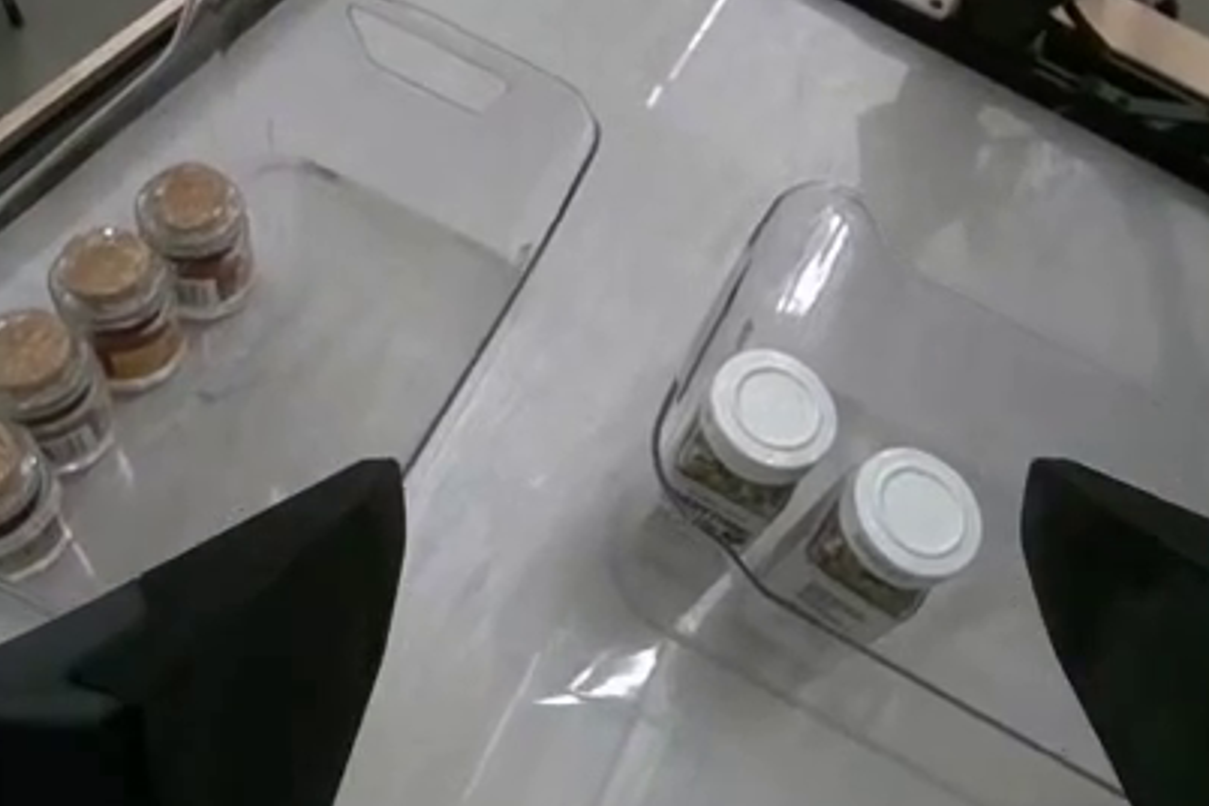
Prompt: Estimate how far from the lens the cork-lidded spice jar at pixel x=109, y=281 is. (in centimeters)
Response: ~34.5 centimeters

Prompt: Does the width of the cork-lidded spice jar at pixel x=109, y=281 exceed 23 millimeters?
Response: Yes

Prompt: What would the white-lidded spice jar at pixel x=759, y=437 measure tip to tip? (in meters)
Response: ~0.068 meters

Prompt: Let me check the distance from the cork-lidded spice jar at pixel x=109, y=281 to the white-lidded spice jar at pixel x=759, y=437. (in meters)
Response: ~0.235 meters

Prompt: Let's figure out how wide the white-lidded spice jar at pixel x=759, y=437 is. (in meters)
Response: ~0.040 meters

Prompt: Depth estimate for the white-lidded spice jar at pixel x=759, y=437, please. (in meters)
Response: ~0.318 meters

